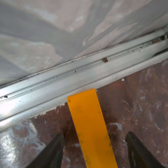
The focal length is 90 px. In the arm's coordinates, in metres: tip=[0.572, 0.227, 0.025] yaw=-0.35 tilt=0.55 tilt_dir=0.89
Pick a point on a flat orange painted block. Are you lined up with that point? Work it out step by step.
Flat orange painted block: at (85, 107)
Where the gripper would land: (95, 136)
Gap right in the image ≈ -0.011 m
Gap up in the image ≈ 0.029 m
Image right, in the arm's axes = (cos(yaw), sin(yaw)) = (cos(-0.35), sin(-0.35)) = (0.939, -0.343)
Image up, in the arm's axes = (-sin(yaw), cos(yaw)) = (0.343, 0.939)
Move = gap right × image right + gap up × image up = -0.011 × (0.939, -0.343) + 0.029 × (0.343, 0.939) = (0.000, 0.031) m
Target = tip + move = (0.572, 0.227) + (0.000, 0.031) = (0.572, 0.258) m
Distance to move = √(0.000² + 0.031²) = 0.031 m
Lined up (within 0.02 m)? 0.031 ≥ 0.02, so no
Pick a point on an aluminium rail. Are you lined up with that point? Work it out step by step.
Aluminium rail: at (48, 85)
Where the gripper would land: (95, 136)
Gap right in the image ≈ -0.060 m
Gap up in the image ≈ 0.050 m
Image right, in the arm's axes = (cos(yaw), sin(yaw)) = (cos(-0.35), sin(-0.35)) = (0.939, -0.343)
Image up, in the arm's axes = (-sin(yaw), cos(yaw)) = (0.343, 0.939)
Move = gap right × image right + gap up × image up = -0.060 × (0.939, -0.343) + 0.050 × (0.343, 0.939) = (-0.039, 0.068) m
Target = tip + move = (0.572, 0.227) + (-0.039, 0.068) = (0.533, 0.295) m
Distance to move = √((-0.039)² + 0.068²) = 0.078 m
Lined up (within 0.02 m)? 0.078 ≥ 0.02, so no
